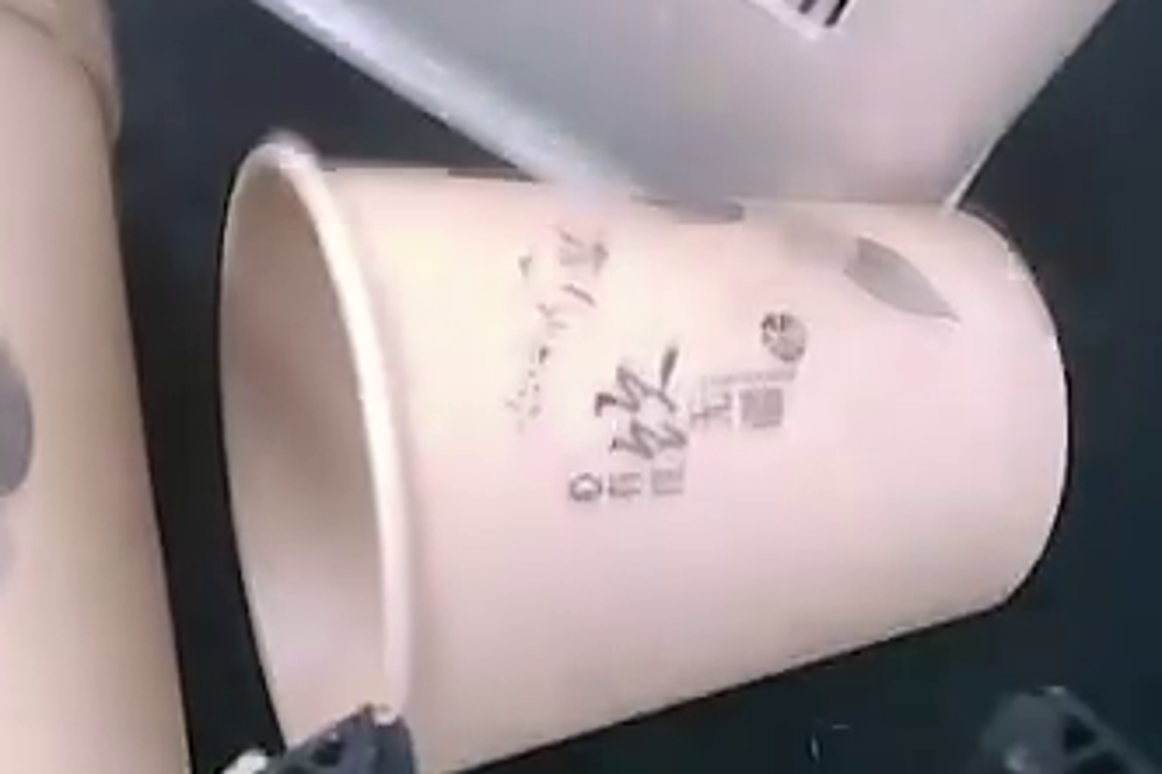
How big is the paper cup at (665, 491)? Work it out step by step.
True span ≈ 10.6 cm
Opposite edges: (229, 444), (1046, 532)
Apparent span = √((1046 − 229)² + (532 − 444)²) = 822 px
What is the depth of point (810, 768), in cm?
21.7
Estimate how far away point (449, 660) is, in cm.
14.5
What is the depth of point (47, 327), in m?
0.167
